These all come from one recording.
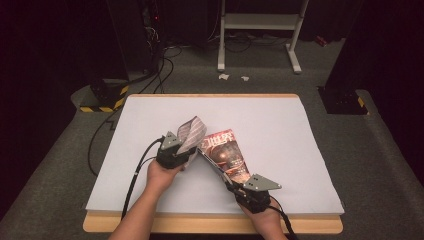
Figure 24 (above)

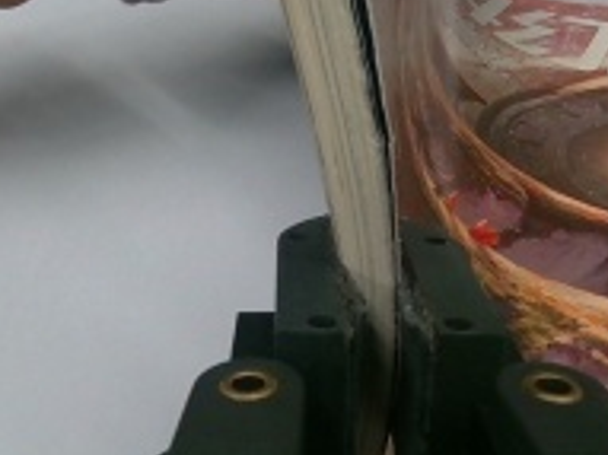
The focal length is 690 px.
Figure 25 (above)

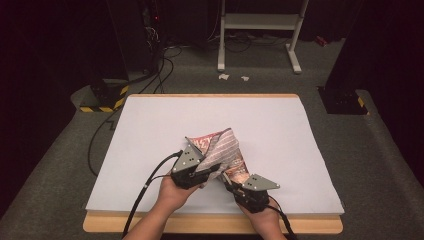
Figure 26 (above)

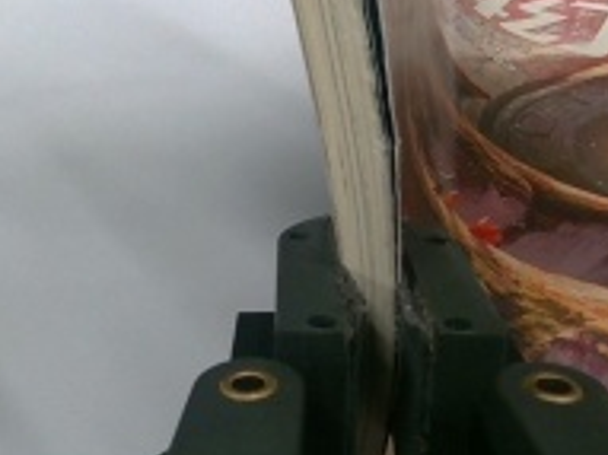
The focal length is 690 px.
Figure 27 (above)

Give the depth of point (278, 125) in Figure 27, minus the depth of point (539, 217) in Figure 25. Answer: 5.0 cm
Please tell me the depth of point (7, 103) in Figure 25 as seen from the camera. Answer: 27.8 cm
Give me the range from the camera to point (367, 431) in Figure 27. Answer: 8.9 cm
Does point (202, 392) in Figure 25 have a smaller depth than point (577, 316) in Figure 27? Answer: yes
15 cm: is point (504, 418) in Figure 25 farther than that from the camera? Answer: no
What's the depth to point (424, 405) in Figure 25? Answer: 7.8 cm
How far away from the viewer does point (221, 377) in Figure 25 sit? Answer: 7.3 cm
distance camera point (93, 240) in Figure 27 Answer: 20.6 cm
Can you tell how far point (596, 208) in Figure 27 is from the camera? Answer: 18.7 cm
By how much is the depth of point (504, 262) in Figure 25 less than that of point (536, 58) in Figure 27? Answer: 6.4 cm
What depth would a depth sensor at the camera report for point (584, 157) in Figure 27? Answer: 20.4 cm
